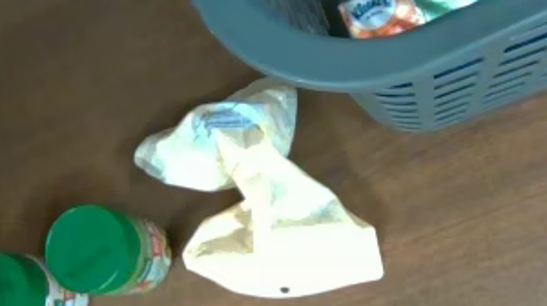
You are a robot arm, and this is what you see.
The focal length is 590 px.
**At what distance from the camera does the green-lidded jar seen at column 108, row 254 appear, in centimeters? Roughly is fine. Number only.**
43

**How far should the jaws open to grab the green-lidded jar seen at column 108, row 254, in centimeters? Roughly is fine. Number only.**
6

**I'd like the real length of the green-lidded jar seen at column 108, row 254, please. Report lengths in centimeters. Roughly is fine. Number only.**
9

